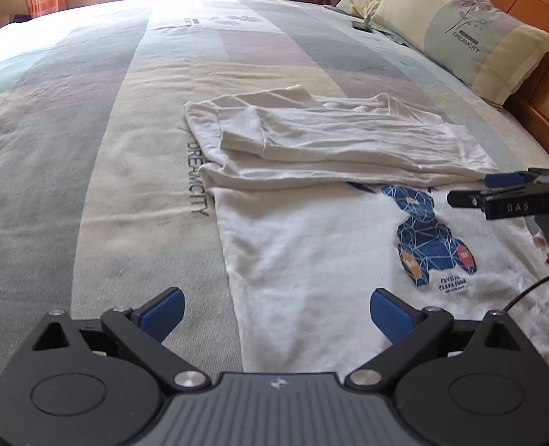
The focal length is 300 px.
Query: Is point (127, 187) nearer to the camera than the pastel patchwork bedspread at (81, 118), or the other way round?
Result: Point (127, 187).
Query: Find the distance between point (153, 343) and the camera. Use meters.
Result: Around 0.075 meters.
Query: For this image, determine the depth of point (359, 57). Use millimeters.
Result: Around 613 millimeters.
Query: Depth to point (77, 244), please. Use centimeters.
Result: Around 20.0 centimeters.
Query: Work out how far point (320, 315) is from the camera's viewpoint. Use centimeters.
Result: Around 20.2 centimeters.
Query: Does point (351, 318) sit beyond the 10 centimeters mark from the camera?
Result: Yes.
